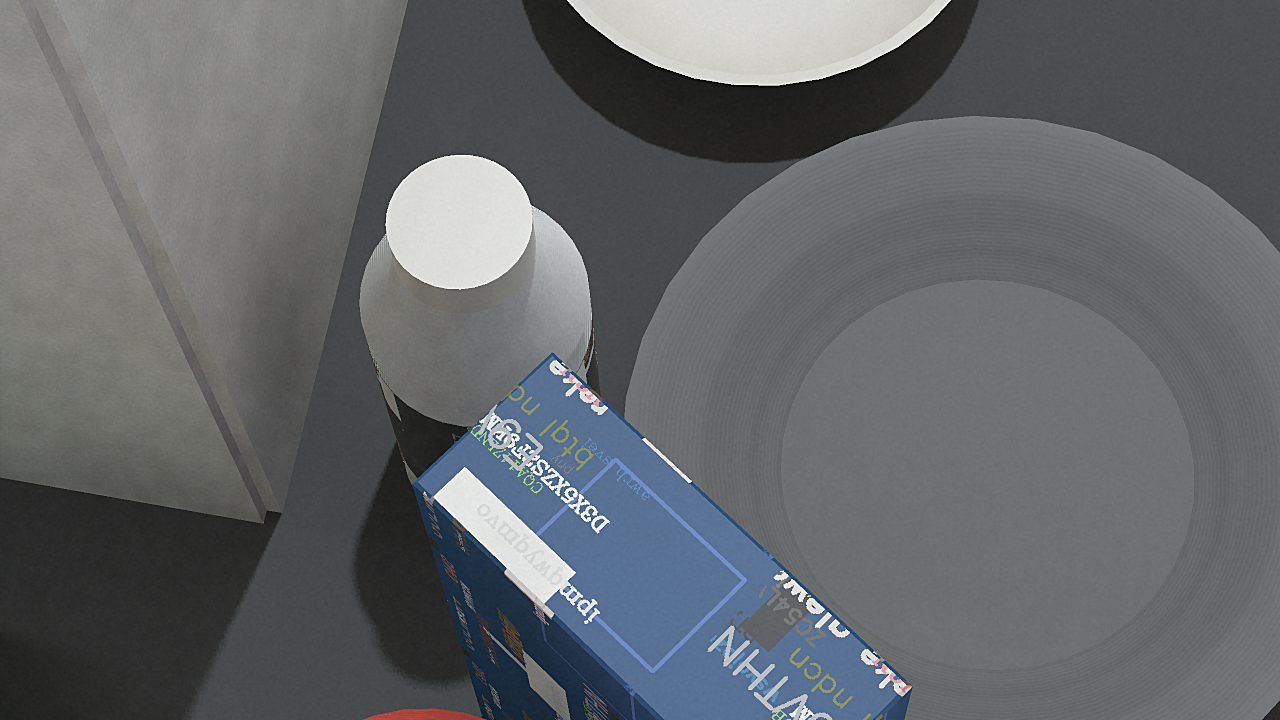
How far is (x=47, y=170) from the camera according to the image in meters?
0.521

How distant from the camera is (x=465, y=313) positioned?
59.5 cm

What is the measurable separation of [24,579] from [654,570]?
238mm

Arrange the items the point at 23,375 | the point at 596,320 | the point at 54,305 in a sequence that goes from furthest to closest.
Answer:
the point at 596,320 → the point at 23,375 → the point at 54,305

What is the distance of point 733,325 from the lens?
709 millimetres

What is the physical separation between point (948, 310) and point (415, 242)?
0.180 m

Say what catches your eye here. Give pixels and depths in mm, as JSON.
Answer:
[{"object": "plate", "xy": [996, 416], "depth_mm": 708}]

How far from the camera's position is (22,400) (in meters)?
0.651

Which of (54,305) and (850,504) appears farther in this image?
(850,504)

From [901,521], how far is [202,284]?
195 mm

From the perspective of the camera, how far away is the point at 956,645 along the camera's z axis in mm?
687

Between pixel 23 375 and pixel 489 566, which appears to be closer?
pixel 489 566

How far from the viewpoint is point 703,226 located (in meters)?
0.732

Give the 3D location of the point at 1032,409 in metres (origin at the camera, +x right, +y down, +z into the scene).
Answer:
(0.096, 0.012, 0.708)

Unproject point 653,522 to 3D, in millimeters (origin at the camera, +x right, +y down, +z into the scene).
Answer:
(2, 29, 524)

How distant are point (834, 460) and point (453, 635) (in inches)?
4.01

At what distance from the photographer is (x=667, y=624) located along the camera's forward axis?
517mm

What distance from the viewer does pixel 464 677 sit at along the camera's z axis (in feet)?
2.268
